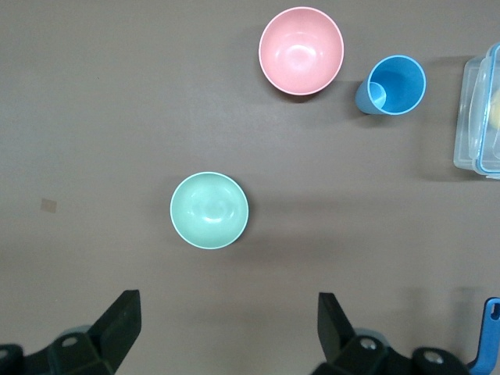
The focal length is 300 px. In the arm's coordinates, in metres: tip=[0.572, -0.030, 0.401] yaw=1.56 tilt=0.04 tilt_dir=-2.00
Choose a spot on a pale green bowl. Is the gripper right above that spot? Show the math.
Pale green bowl: pixel (209, 211)
Going straight down, the gripper lands at: (252, 199)
Gap right in the image ≈ -0.081 m
Gap up in the image ≈ -0.021 m
Image right, in the arm's axes = (cos(yaw), sin(yaw)) = (cos(1.56), sin(1.56)) = (0.011, 1.000)
Image up, in the arm's axes = (-sin(yaw), cos(yaw)) = (-1.000, 0.011)
Move = gap right · image right + gap up · image up = -0.081 · (0.011, 1.000) + (-0.021) · (-1.000, 0.011) = (0.020, -0.081) m
New position = tip + move = (0.572, -0.030) + (0.020, -0.081) = (0.592, -0.111) m
Distance to move = √(0.020² + (-0.081)²) = 0.083 m
Lined up (within 0.02 m)? 0.083 ≥ 0.02, so no
